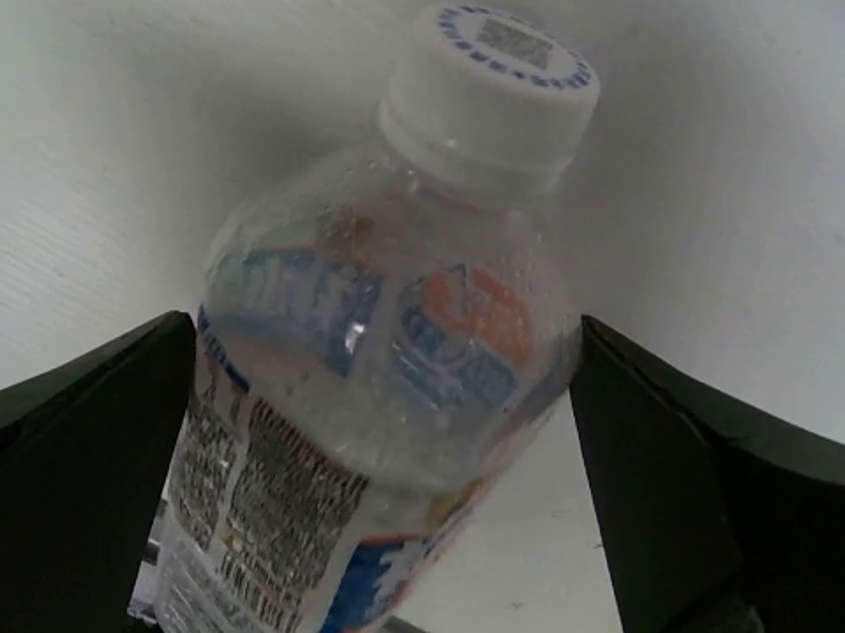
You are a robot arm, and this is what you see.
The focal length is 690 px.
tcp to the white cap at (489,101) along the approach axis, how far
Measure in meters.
0.012 m
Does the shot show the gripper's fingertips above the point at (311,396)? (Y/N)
Y
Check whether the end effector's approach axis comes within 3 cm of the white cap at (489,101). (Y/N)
N
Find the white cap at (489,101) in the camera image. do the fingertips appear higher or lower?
lower
